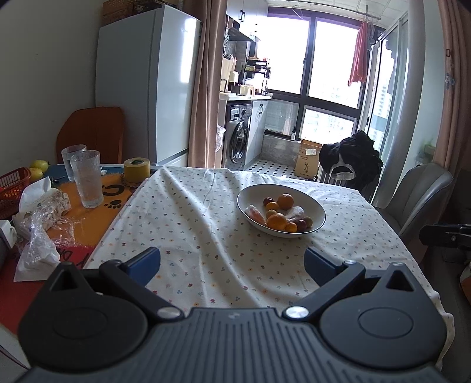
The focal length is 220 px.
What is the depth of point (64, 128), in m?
0.956
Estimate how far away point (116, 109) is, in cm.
101.8
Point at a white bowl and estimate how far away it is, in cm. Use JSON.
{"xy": [254, 194], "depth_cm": 53.9}
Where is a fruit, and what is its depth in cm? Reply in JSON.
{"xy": [277, 221], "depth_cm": 43.1}
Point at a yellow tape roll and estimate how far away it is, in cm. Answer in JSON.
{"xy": [138, 166], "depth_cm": 57.5}
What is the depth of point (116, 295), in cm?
7.2
